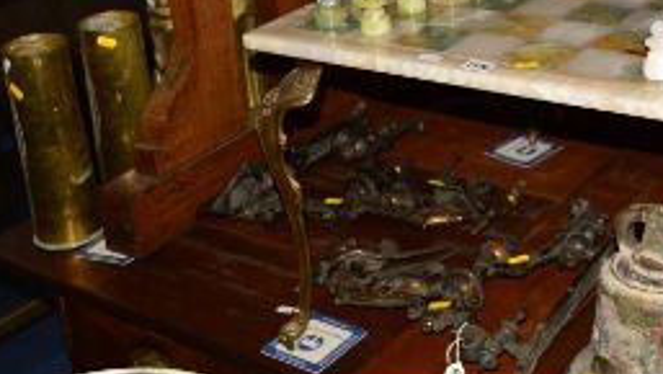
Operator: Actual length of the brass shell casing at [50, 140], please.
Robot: 0.28 metres.
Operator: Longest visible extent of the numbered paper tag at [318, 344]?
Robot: 0.11 metres.
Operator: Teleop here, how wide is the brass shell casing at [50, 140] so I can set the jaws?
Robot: 0.09 metres.
